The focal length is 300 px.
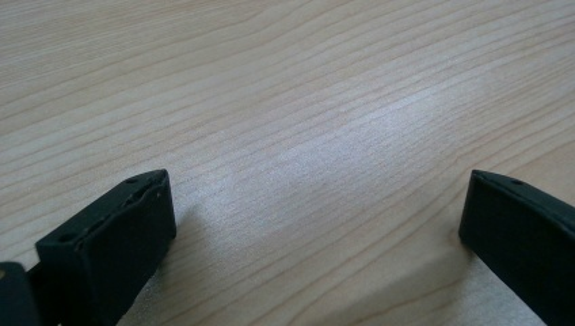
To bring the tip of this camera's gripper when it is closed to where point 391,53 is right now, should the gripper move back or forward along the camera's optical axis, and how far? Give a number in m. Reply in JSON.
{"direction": "forward", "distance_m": 0.019}

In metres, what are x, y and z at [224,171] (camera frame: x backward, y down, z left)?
(-0.107, 0.003, 0.023)

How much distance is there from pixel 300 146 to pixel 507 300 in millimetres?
81

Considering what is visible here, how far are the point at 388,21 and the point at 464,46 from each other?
3.7 centimetres

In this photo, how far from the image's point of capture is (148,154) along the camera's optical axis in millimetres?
110

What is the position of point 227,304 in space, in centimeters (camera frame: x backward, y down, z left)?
(-8.8, 4.2, 1.8)

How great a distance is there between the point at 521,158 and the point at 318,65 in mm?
87

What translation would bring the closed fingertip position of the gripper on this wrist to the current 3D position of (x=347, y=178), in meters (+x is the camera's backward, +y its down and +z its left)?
(0.008, -0.002, -0.012)

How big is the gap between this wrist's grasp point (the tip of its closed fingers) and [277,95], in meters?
0.039

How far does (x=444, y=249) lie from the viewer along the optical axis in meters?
0.095

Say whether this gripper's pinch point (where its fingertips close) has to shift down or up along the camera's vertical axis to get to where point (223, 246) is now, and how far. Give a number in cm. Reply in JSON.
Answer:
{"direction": "down", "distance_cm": 1.9}

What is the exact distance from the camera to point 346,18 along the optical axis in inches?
5.62

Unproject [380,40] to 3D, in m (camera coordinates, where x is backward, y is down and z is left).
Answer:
(-0.136, -0.057, -0.043)

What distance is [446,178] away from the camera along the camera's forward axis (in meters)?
0.106

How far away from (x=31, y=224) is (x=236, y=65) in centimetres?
9.5

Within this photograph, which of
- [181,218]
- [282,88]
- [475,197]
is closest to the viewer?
[475,197]

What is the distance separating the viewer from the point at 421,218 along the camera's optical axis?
99 mm

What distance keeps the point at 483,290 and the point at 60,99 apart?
6.70 inches

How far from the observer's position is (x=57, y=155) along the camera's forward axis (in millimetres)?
110

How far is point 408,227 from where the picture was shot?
0.098m

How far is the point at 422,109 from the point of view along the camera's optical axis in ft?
0.390

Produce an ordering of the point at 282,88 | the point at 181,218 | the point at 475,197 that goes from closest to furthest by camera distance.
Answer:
the point at 475,197
the point at 181,218
the point at 282,88

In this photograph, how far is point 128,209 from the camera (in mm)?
65

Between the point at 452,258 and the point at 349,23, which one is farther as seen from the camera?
the point at 349,23

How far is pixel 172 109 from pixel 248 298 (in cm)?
7.8

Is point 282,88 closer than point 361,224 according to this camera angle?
No

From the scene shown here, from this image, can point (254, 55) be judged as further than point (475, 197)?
Yes
